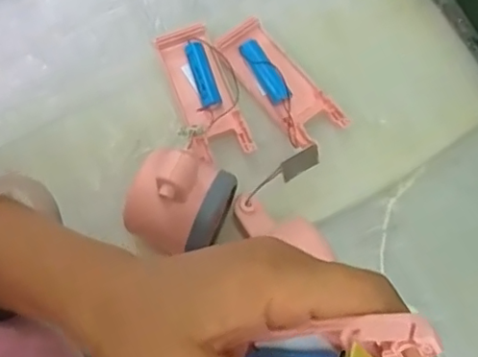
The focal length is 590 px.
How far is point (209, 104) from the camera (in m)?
0.406
